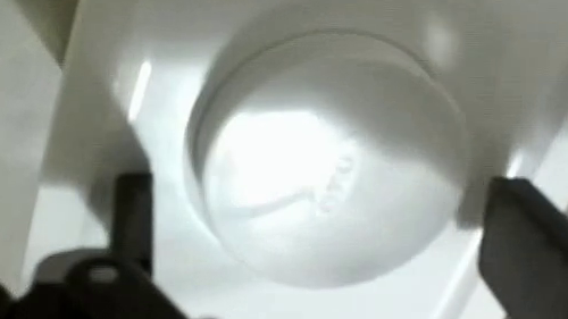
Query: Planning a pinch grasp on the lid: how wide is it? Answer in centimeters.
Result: ~5.2 centimeters.
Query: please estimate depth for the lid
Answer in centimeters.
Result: ~15.3 centimeters.
